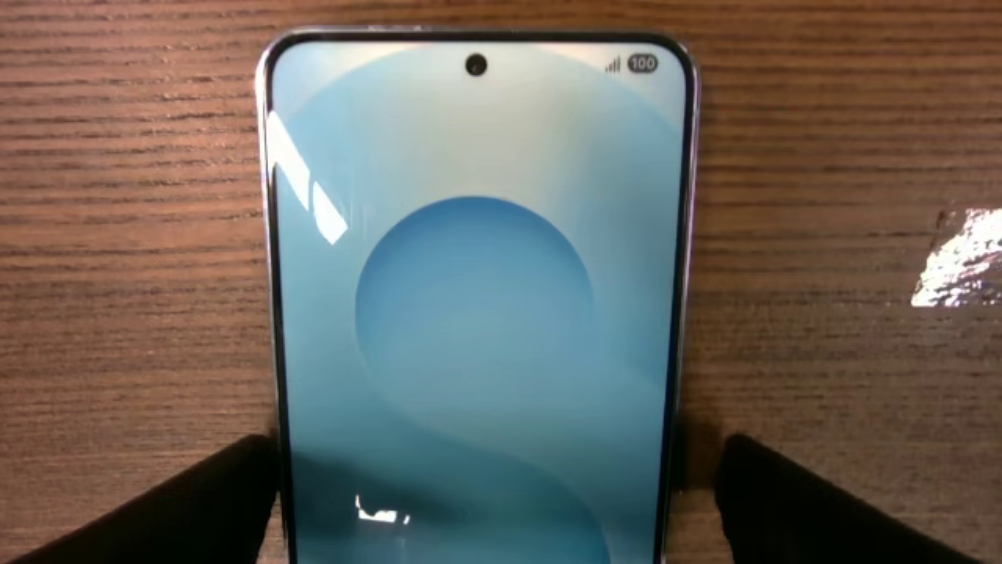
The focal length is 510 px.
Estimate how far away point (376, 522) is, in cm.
9.5
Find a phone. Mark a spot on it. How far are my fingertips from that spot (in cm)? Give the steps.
Where the fingertips would meet: at (497, 463), depth ≈ 9.5 cm
Phone: at (478, 154), depth ≈ 8.4 cm
Forward = object depth - fingertip depth = 8.4 - 9.5 = -1.1 cm
Right of the fingertips ≈ -0.3 cm
Down from the fingertips ≈ -5.5 cm
Straight-line distance = sqrt(forward^2 + right^2 + down^2) = sqrt((-1.1)^2 + (-0.3)^2 + (-5.5)^2) = 5.6 cm
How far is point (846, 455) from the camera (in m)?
0.098
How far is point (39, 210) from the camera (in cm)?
9.3
